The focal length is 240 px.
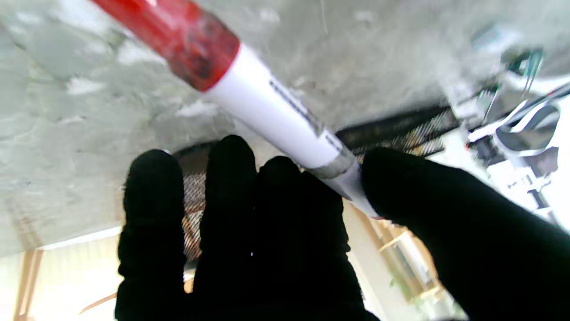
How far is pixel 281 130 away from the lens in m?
0.073

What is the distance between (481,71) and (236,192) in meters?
0.350

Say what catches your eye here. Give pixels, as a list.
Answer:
- red-capped marker [267,106]

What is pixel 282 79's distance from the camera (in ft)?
0.524

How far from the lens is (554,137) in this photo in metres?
1.455

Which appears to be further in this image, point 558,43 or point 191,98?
point 558,43

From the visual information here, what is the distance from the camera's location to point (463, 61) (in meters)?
0.238

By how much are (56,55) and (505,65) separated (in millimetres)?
431

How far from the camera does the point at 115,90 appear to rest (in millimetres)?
119

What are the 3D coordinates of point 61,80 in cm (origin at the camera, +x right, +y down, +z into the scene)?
(-9.3, -3.5, 10.2)

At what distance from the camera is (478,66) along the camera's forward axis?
26.7 cm

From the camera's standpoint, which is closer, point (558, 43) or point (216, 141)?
point (216, 141)

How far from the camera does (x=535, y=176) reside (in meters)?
2.043

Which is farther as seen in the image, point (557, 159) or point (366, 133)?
point (557, 159)

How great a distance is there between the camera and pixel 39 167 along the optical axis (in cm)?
16.2

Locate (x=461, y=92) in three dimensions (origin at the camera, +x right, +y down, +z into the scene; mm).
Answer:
(269, -102, 354)

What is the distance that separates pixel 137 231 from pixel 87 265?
1.406 ft

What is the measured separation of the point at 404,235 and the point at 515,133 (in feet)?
5.170
